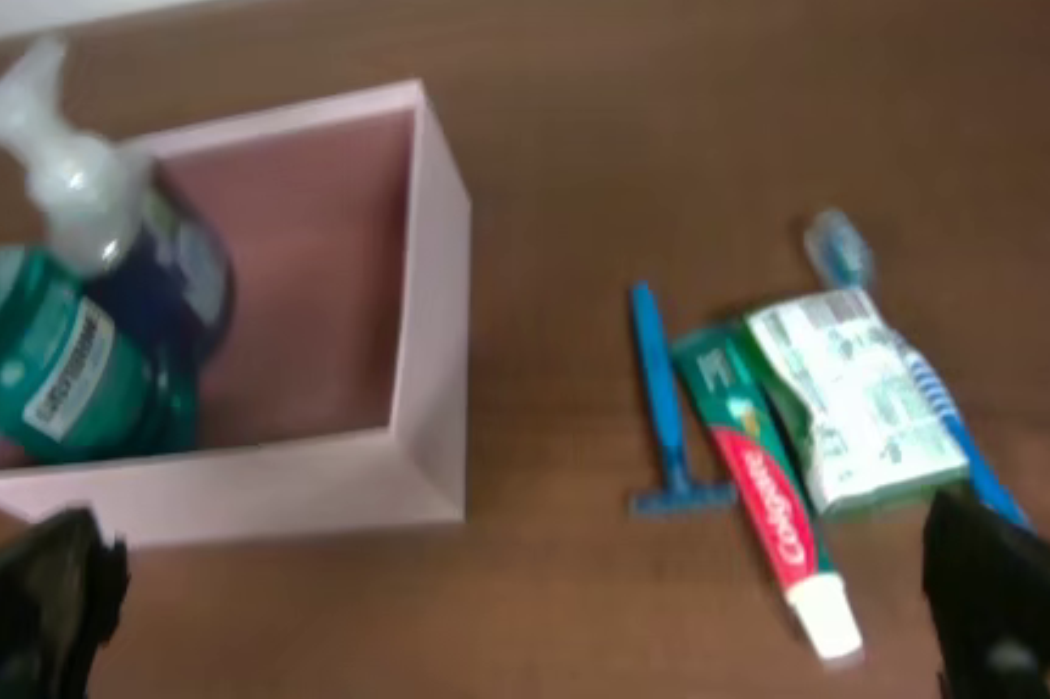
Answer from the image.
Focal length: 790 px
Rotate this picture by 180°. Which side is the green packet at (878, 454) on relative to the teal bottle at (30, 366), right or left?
left
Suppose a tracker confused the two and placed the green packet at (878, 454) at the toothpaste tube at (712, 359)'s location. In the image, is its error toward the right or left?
left
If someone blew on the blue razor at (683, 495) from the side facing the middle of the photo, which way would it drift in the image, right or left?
right
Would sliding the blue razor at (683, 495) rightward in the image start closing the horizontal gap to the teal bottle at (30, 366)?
no
